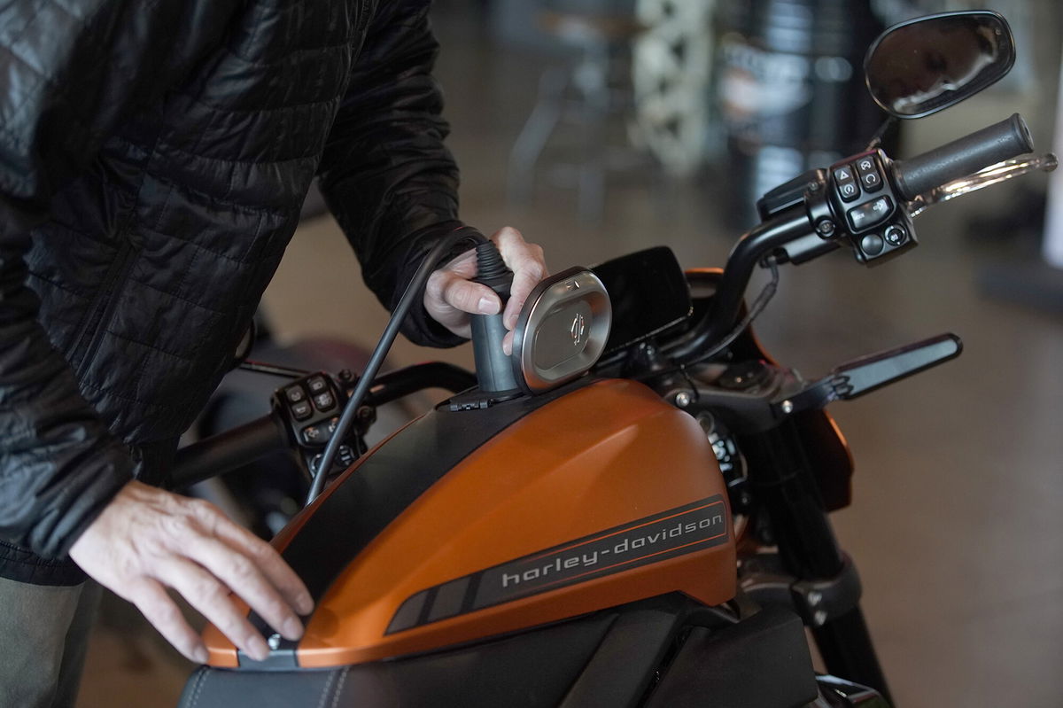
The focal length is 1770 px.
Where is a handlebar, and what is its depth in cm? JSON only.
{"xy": [844, 216], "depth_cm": 163.4}
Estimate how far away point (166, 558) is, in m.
1.34
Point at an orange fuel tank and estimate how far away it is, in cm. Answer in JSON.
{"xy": [507, 525], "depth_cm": 145.1}
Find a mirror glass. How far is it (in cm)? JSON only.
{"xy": [937, 60], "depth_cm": 167.0}
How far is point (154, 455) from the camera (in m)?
1.70
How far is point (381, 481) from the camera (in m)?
1.51
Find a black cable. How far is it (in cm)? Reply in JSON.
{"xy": [383, 353], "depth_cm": 161.1}
